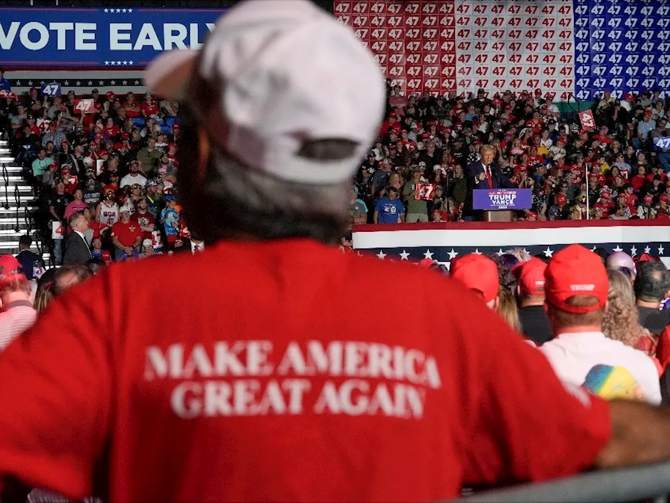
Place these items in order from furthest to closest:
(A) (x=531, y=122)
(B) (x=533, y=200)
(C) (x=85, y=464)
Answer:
(A) (x=531, y=122), (B) (x=533, y=200), (C) (x=85, y=464)

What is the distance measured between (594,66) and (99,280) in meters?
24.7

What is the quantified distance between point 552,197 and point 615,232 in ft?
18.7

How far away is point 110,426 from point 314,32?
0.48 meters

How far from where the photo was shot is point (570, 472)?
1247 mm

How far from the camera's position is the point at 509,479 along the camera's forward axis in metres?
1.25

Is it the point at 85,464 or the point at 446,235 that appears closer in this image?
the point at 85,464

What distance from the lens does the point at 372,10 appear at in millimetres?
23619

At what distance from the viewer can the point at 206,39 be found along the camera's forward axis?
1215 mm

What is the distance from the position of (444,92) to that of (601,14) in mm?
4444

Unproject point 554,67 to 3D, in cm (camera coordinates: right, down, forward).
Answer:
(503, -421, 2436)

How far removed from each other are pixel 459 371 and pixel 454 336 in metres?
0.04

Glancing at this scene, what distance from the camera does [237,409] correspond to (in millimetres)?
1115

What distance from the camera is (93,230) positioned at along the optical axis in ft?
51.5

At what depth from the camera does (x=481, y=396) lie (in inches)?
47.7

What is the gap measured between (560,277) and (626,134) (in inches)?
822

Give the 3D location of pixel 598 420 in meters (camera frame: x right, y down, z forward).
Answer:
(0.31, 0.20, 1.24)

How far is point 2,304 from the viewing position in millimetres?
4666

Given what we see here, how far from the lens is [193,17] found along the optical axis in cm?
2288

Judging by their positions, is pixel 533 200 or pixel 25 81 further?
pixel 25 81

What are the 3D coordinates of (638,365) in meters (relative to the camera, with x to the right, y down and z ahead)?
(0.88, 0.33, 3.08)

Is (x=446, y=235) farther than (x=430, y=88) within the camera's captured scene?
No

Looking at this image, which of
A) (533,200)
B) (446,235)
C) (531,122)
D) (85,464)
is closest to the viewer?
(85,464)
